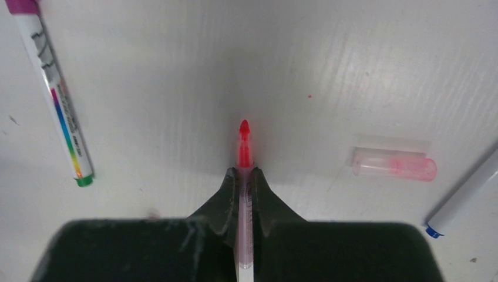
true length of the pale pink translucent cap at 400,167 (cm): 4.5
